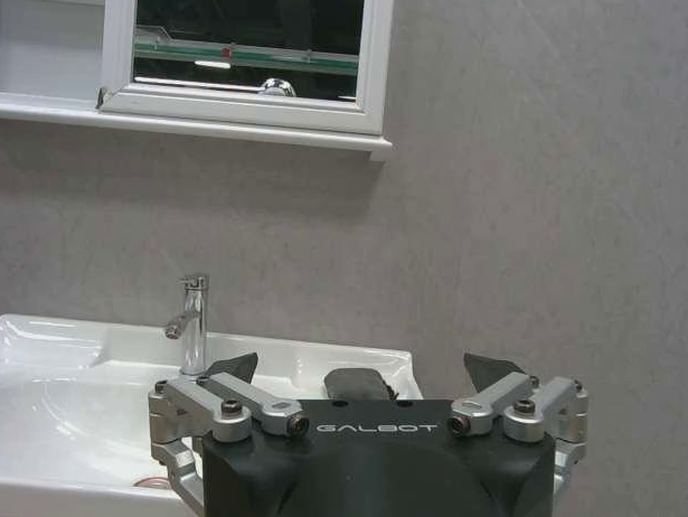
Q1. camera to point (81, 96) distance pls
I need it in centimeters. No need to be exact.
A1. approx. 84 centimeters

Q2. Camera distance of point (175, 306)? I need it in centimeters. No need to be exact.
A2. approx. 87 centimeters

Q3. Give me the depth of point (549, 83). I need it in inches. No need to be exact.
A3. approx. 33 inches

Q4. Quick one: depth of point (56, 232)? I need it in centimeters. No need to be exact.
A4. approx. 86 centimeters

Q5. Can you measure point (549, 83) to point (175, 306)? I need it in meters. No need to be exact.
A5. approx. 0.85 meters

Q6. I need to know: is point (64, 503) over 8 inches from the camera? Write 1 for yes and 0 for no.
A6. 1

